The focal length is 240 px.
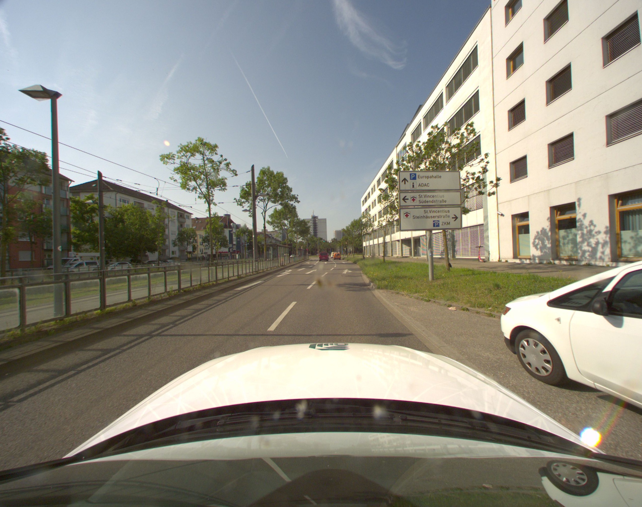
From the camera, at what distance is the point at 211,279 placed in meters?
12.2

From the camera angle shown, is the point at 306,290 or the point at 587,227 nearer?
the point at 306,290

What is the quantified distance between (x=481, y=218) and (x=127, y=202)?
62.2 metres

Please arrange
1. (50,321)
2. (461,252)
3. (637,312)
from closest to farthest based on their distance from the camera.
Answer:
(637,312)
(50,321)
(461,252)

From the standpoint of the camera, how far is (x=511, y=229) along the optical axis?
16242 mm

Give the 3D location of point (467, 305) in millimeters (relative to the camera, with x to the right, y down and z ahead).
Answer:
(3837, 1420, 6478)

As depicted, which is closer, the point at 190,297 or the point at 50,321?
the point at 50,321

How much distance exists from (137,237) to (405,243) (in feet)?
146

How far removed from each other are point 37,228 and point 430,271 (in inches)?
1378

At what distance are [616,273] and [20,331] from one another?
7745mm

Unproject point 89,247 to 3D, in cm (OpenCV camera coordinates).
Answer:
(-4554, -83, 4626)

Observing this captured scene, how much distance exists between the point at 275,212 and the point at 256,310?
102 feet

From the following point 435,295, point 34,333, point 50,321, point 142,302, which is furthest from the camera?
point 435,295

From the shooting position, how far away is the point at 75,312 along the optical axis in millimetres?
4835

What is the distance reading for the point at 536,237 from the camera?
14343 millimetres

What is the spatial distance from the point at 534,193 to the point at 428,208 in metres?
9.15

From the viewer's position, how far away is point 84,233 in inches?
1529

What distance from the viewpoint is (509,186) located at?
16210mm

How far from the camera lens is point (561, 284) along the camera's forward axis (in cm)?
250

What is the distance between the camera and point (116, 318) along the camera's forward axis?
528 cm

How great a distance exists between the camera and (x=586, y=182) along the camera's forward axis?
11.5 m

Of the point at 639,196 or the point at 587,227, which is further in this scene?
the point at 587,227

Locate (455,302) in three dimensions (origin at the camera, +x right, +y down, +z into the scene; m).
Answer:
(3.69, 1.42, 6.83)
